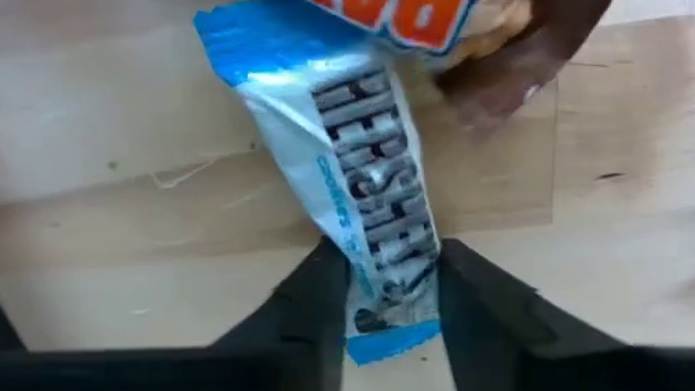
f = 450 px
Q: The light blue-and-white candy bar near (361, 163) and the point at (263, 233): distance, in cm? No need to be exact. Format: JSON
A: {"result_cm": 4}
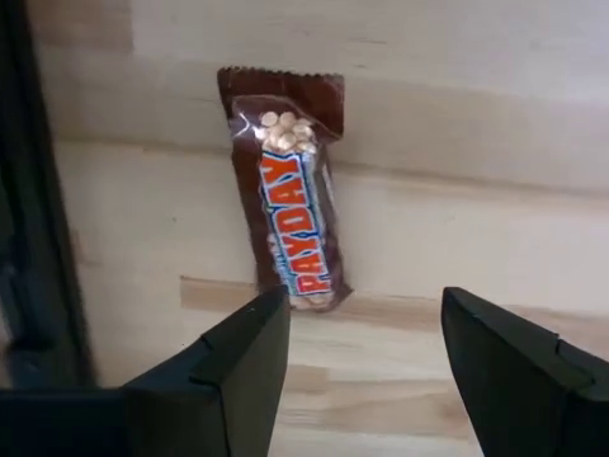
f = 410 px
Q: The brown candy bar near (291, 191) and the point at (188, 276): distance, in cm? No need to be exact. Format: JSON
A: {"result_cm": 7}
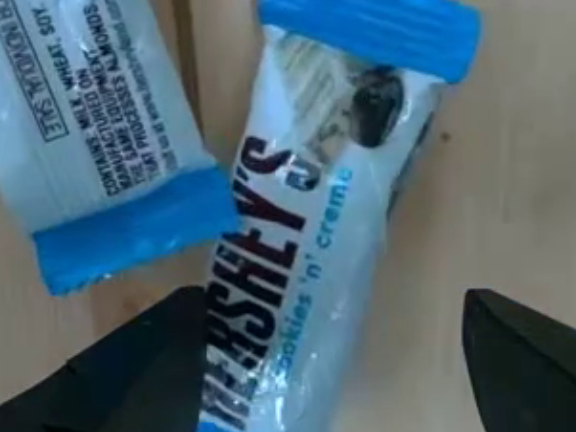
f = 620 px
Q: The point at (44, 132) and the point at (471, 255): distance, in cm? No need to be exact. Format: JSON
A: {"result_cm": 8}
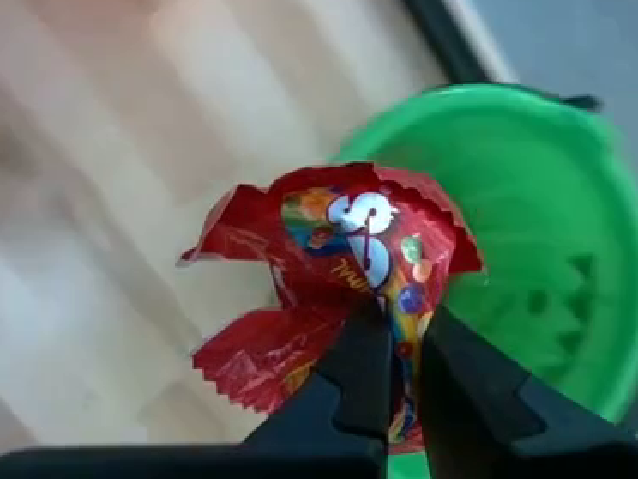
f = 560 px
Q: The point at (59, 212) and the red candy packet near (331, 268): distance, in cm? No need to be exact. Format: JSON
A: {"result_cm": 24}
